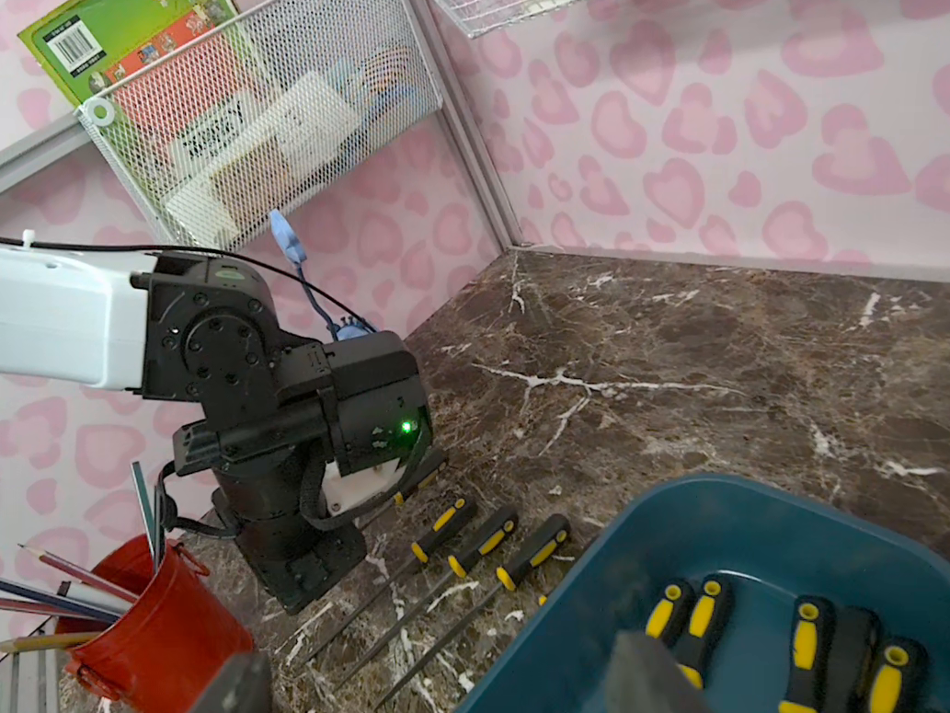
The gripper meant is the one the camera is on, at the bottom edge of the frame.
Operator: Work out how far left or right the black-and-yellow handle at (x=898, y=681) is from the claw. (in cm) Use signs: + is right.
Robot: 20.5
Operator: Checking: how far is the red cup at (x=149, y=665) from my camera right now, in cm?
Robot: 43.7
Operator: Relative to the hand, does the red cup at (x=149, y=665) fall on the left or right?
Robot: left
Operator: depth of the black-and-yellow handle at (x=898, y=681)
(in cm)
Robot: 27.3
